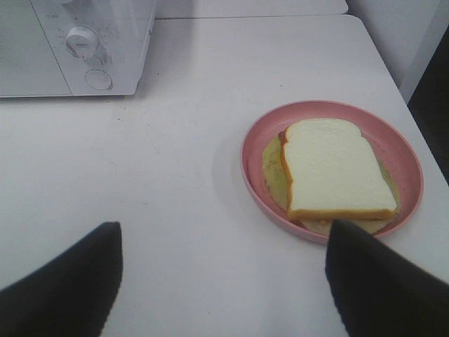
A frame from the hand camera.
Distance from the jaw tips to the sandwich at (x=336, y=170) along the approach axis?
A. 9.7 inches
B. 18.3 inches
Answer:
A
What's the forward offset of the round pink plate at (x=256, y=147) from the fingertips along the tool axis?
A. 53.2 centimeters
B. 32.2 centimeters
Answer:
B
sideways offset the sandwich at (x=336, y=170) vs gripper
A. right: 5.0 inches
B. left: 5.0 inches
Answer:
A
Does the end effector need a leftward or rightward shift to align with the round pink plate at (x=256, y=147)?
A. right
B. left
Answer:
A
